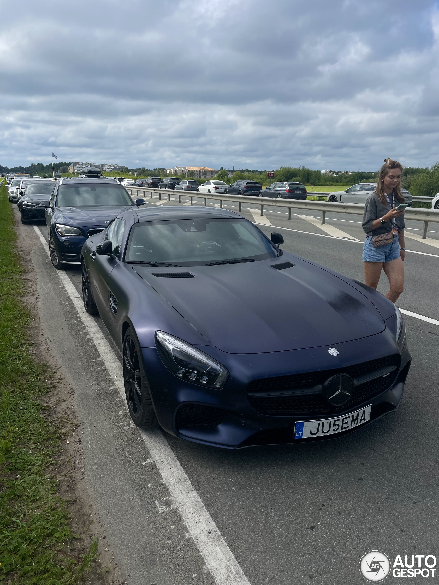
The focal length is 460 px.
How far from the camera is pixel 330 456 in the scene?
9.71 ft

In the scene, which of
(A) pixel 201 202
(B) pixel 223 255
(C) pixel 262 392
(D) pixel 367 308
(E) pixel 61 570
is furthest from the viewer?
(A) pixel 201 202

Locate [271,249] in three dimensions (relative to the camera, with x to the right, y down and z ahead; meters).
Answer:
(0.52, -0.43, 4.65)

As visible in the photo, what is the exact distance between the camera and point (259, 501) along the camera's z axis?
2.59 metres

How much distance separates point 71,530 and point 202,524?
0.67 meters

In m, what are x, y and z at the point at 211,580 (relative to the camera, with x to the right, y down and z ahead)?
(-0.04, 1.29, 2.08)

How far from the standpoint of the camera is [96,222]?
28.0 ft

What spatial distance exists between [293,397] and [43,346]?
10.5 ft

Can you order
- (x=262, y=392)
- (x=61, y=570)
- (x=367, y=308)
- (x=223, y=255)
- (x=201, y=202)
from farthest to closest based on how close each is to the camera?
(x=201, y=202), (x=223, y=255), (x=367, y=308), (x=262, y=392), (x=61, y=570)

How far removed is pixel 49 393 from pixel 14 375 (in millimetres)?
481

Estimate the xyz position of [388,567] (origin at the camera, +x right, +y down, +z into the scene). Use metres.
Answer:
(0.78, 1.27, 2.15)

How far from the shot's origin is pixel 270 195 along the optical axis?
117ft

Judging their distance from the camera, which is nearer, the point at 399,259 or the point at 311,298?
the point at 311,298

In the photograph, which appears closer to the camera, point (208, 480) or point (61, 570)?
point (61, 570)

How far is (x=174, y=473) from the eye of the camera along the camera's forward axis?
2838mm

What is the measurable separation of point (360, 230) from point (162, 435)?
14296 millimetres

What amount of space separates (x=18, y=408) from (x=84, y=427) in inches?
23.0

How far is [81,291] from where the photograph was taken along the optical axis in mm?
7273

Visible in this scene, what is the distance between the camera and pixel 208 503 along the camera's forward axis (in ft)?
8.46

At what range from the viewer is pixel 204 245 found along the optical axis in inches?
174

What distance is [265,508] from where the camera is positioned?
2527 mm

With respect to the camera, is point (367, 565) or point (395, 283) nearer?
point (367, 565)

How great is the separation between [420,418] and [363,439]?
561 mm
